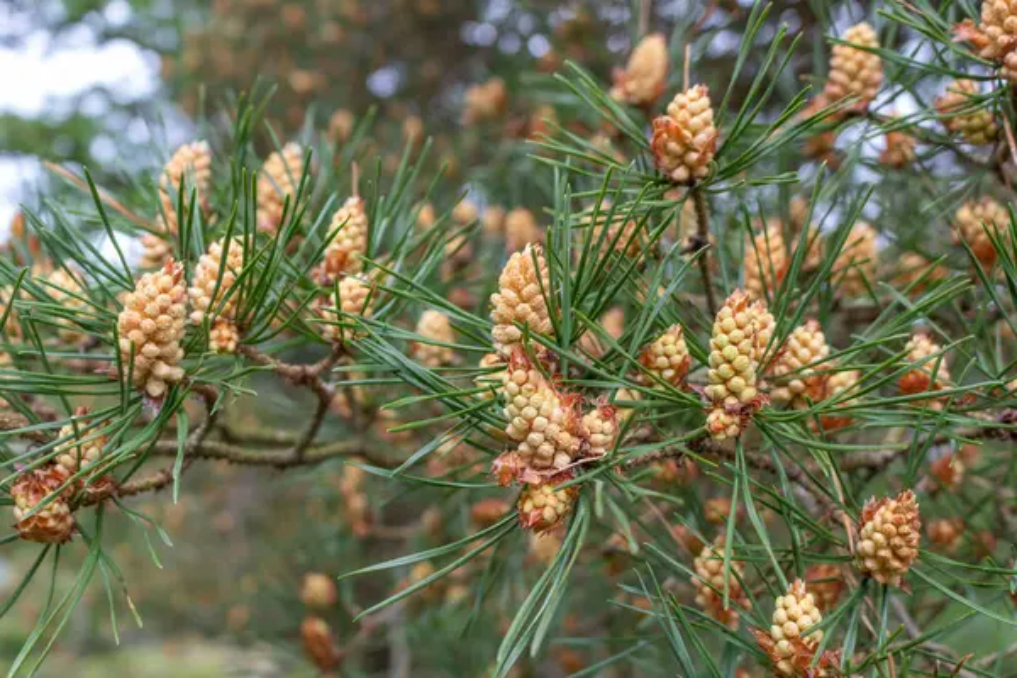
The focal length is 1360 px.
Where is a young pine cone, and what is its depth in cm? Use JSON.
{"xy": [731, 368], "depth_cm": 28.1}
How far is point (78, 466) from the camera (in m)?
0.305
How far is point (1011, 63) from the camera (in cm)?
31.3
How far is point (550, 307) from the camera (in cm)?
28.3
